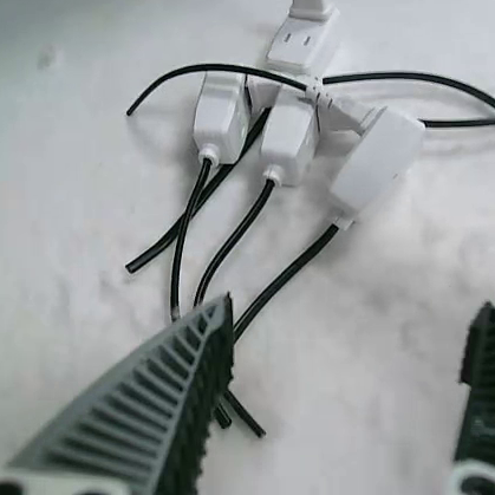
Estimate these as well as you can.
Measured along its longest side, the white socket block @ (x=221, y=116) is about 5 cm.
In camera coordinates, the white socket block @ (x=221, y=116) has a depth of 26 cm.
